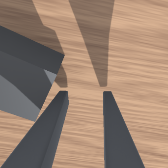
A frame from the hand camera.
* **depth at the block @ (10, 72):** 9 cm
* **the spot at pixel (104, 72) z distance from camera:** 12 cm
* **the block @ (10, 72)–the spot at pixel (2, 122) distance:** 8 cm
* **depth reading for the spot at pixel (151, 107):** 14 cm
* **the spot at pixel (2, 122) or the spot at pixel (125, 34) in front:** The spot at pixel (125, 34)
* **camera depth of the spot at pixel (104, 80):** 13 cm
